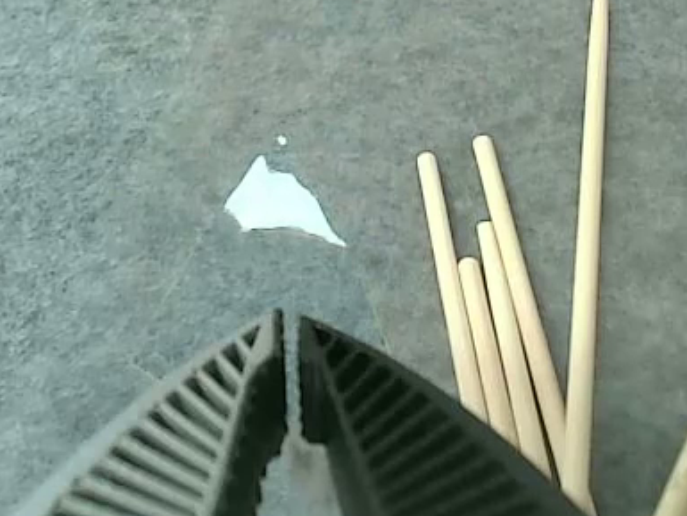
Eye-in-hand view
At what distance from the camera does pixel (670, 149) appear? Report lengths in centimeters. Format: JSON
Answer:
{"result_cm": 22.4}
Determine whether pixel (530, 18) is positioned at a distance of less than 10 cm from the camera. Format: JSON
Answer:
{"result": false}
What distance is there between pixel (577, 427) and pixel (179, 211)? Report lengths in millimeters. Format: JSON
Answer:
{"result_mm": 130}
